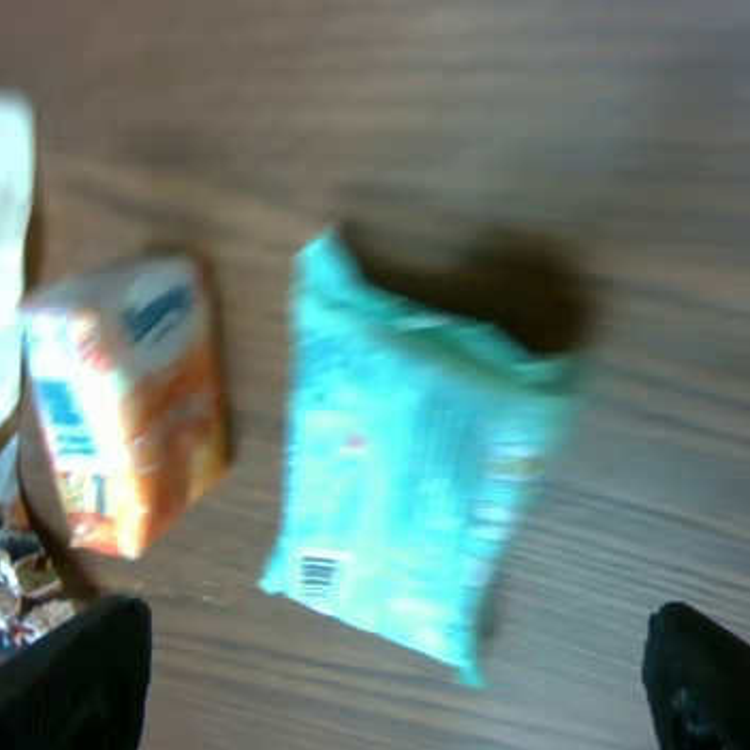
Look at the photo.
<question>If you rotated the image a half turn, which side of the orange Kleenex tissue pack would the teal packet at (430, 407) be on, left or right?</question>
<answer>left</answer>
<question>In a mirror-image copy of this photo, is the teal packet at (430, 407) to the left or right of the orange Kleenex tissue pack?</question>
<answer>left</answer>
